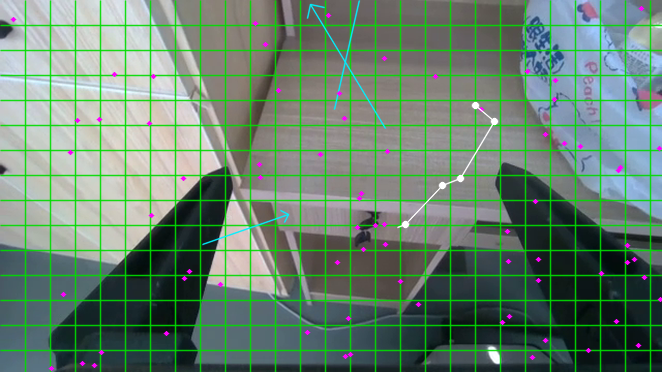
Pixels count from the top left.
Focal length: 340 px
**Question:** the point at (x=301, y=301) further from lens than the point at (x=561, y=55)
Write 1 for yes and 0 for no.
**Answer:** 1

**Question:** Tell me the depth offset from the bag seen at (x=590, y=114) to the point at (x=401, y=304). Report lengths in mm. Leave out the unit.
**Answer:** 530

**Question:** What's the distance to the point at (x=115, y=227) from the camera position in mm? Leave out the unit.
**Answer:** 683

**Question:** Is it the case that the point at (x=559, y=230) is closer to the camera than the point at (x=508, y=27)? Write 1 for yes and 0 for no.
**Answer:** 1

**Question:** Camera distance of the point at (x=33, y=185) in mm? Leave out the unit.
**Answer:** 579

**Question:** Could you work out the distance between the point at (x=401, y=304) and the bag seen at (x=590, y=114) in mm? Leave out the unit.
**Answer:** 667

